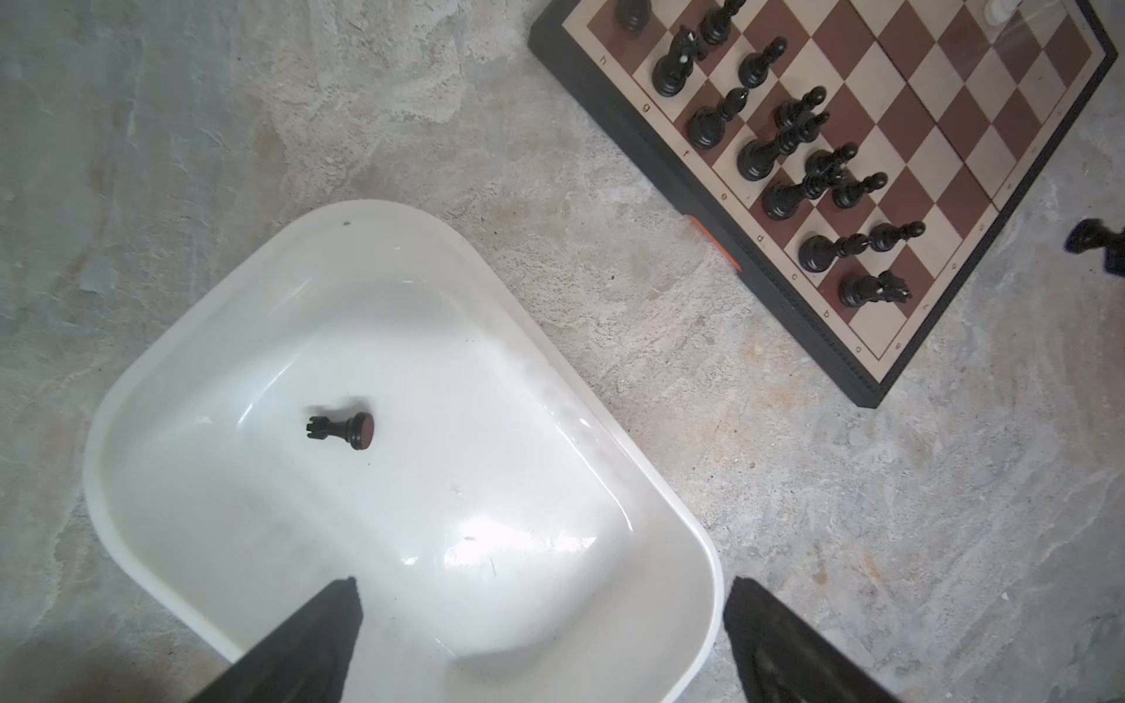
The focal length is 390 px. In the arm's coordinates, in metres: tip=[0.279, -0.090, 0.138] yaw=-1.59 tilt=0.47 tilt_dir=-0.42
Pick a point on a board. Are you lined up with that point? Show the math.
Board: at (958, 98)
Going straight down, the gripper lands at: (495, 461)
Gap right in the image ≈ 0.286 m
Gap up in the image ≈ 0.205 m
Image right, in the arm's axes = (cos(yaw), sin(yaw)) = (cos(-1.59), sin(-1.59)) = (-0.019, -1.000)
Image up, in the arm's axes = (-sin(yaw), cos(yaw)) = (1.000, -0.019)
Move = gap right · image right + gap up · image up = 0.286 · (-0.019, -1.000) + 0.205 · (1.000, -0.019) = (0.200, -0.290) m
Goal = tip + move = (0.279, -0.090) + (0.200, -0.290) = (0.479, -0.380) m
Length of the move = √(0.200² + (-0.290)²) = 0.352 m
Lined up (within 0.02 m)? 0.352 ≥ 0.02, so no
